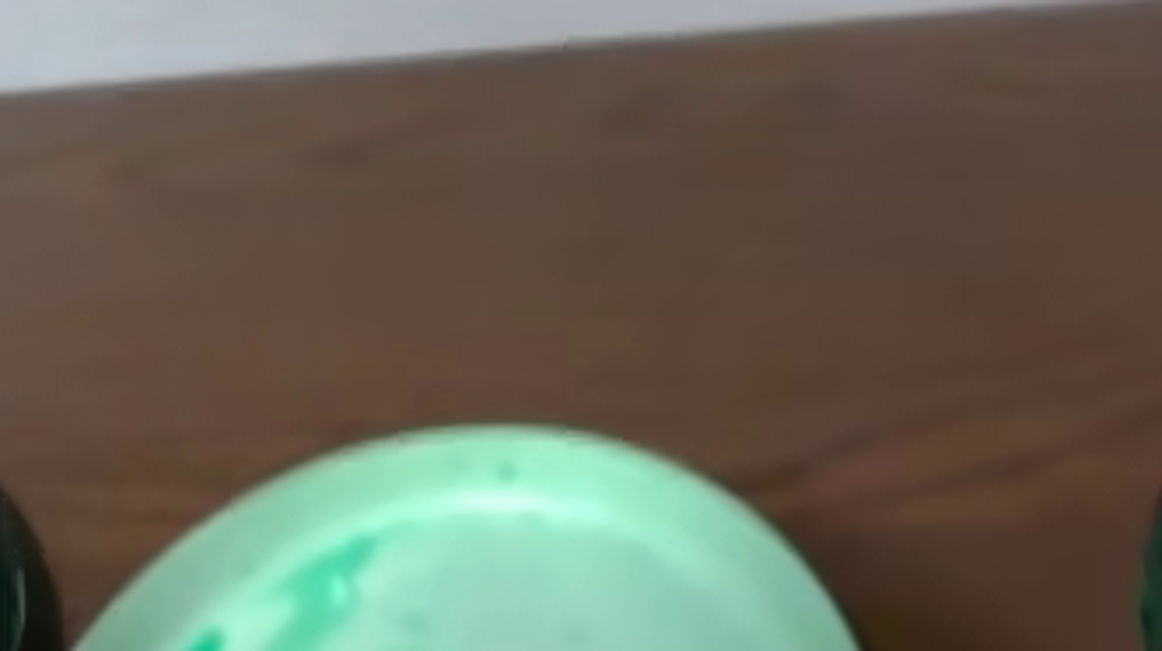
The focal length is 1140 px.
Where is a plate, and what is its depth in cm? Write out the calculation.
Pixel: (484, 617)
Edge pixels: (103, 616), (841, 616)
Apparent size = 841 - 103 = 738 px
Physical size: about 18.2 cm
Distance = focal length * physical size / apparent size = 1140 * 18.2 / 738 = 28.1 cm
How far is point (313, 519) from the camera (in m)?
0.314
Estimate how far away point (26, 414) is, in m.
0.399
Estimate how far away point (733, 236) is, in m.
0.453
